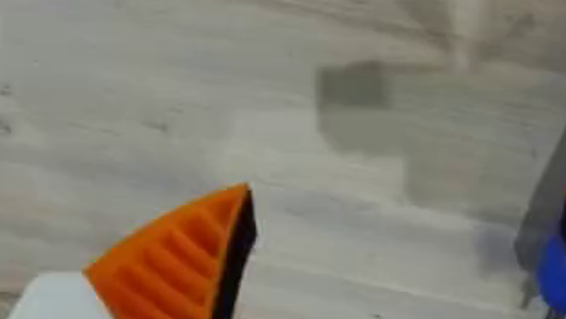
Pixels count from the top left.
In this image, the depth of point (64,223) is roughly 0.407m.
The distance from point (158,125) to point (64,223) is 0.086m.
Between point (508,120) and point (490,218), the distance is 0.057m.
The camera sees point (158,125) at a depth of 0.376m.
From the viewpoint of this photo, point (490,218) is 0.357m away.
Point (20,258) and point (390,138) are 0.231m apart.
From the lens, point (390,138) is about 0.353m away.
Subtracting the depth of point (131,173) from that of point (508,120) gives -0.051m.
